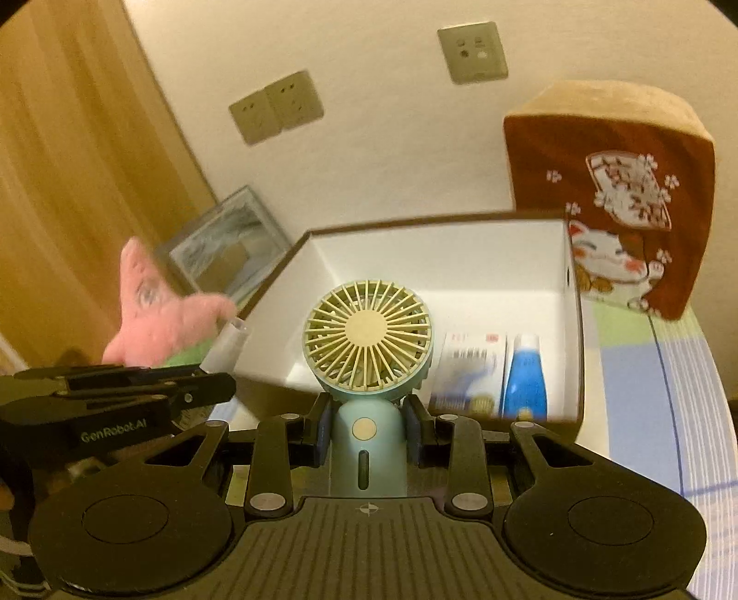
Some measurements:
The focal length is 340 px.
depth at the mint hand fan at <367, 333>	14.2 centimetres.
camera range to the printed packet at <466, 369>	31.3 centimetres.
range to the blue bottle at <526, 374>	30.1 centimetres.
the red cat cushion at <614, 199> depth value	26.4 centimetres.
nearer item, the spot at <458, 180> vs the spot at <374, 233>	The spot at <374, 233>.
